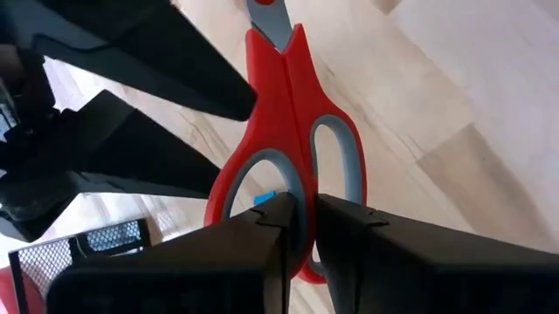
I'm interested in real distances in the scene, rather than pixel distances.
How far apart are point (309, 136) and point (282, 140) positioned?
1.1 cm

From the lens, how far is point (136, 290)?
0.117 feet

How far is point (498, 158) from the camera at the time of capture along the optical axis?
0.452 ft

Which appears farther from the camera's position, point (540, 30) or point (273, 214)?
point (540, 30)

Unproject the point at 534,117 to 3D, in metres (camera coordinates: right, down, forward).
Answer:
(0.119, -0.020, 0.131)

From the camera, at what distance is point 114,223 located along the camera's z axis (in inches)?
10.51

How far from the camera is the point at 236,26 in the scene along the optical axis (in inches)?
7.92

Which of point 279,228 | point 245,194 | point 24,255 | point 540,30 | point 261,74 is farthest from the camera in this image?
point 24,255

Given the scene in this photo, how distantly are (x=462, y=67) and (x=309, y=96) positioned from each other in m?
0.095

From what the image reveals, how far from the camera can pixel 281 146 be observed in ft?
0.308

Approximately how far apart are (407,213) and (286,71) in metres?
0.109

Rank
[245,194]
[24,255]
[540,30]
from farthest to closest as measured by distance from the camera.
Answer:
[24,255], [245,194], [540,30]

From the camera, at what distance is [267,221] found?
0.069 m

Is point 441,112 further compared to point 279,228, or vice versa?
point 441,112

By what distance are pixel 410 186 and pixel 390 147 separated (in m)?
0.024

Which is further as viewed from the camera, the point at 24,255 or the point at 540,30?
the point at 24,255

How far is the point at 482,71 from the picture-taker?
139mm

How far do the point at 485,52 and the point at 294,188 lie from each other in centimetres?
12.3

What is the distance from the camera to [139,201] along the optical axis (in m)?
0.252

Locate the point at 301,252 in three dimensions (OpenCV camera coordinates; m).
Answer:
(0.007, 0.031, 0.094)

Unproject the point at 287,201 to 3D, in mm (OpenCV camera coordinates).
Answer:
(2, 13, 90)

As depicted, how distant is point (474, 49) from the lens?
0.461ft

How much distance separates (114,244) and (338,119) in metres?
0.240
